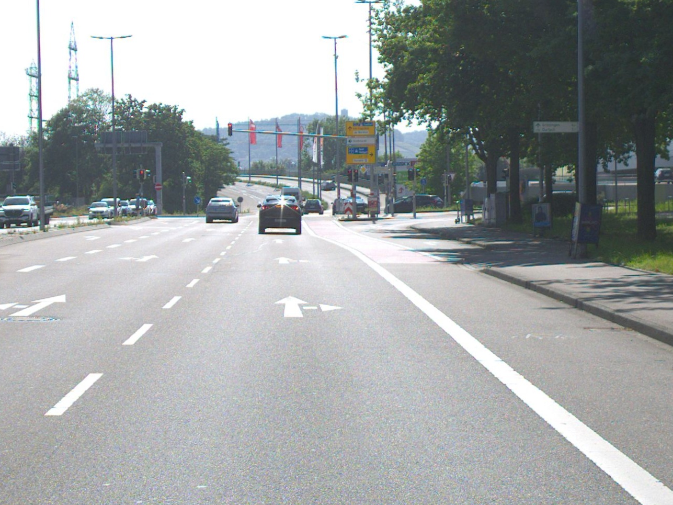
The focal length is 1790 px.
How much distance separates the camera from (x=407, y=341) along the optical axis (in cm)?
1917

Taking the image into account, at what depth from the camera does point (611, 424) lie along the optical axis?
1231cm

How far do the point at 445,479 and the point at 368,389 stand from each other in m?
4.63

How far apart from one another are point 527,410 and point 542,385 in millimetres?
1647

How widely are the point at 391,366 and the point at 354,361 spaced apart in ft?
1.97

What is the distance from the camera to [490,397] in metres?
14.0

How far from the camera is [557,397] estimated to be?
45.6 ft

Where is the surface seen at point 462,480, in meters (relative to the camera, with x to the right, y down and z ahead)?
(0.69, 1.25, 9.94)

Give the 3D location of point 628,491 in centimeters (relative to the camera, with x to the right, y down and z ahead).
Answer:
(155, 126, 952)

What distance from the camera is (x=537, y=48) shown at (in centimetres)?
4950

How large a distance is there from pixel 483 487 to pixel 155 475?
71.5 inches

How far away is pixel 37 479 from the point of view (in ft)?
32.2

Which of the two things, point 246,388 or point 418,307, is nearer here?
point 246,388

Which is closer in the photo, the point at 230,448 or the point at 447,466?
the point at 447,466

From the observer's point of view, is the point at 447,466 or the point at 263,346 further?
the point at 263,346

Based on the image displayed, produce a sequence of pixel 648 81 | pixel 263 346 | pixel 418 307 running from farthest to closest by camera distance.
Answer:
pixel 648 81 > pixel 418 307 > pixel 263 346

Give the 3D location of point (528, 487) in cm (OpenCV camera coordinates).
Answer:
(103, 126, 967)

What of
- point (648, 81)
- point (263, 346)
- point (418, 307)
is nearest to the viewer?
point (263, 346)

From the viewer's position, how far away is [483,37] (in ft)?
168

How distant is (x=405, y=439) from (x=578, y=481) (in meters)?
1.94

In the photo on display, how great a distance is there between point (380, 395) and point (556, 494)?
4.87 meters

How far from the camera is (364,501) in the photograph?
30.2ft

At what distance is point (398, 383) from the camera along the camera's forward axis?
15.0 m
